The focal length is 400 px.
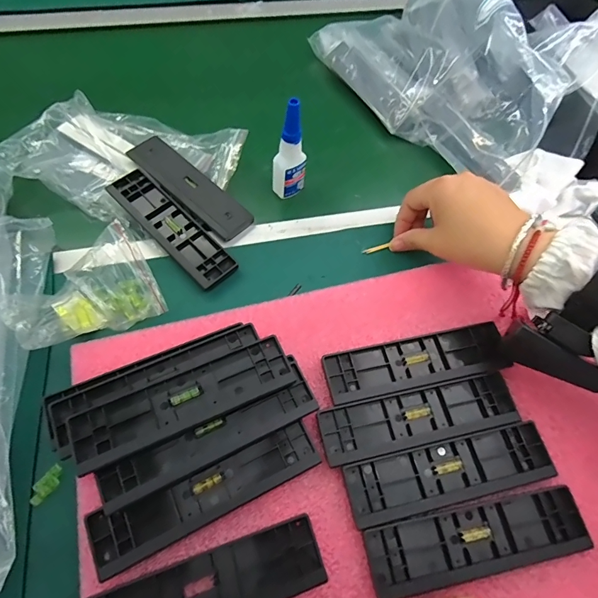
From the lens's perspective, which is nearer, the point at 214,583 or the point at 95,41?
the point at 214,583

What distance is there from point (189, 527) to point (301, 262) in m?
0.245

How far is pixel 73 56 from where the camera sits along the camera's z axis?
0.578 metres

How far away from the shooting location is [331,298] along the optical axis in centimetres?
36.5

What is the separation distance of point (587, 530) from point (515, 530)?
0.053m

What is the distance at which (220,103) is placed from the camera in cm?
64.6

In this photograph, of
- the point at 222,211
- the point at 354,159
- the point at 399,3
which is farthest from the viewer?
the point at 399,3

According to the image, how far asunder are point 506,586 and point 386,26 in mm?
678

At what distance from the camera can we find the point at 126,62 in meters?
0.599

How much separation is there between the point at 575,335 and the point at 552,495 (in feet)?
0.401

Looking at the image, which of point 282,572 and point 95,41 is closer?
point 282,572

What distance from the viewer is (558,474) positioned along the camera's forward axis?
0.314m

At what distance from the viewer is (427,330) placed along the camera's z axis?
1.174 feet

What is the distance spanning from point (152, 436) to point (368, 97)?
0.470 meters

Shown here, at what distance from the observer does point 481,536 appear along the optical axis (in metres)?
0.285

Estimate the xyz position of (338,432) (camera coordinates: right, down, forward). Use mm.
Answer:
(30, 102, 308)

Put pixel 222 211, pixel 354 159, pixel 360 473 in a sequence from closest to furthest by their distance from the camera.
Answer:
pixel 360 473 < pixel 222 211 < pixel 354 159

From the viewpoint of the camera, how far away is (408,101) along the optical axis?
0.503 meters

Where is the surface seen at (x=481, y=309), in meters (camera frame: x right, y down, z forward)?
(0.168, 0.010, 0.369)

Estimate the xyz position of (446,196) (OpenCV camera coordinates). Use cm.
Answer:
(12.7, -8.8, 34.6)

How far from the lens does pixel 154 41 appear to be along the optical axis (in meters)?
0.601

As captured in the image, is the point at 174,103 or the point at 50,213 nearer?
the point at 50,213

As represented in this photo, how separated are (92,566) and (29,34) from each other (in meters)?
0.665
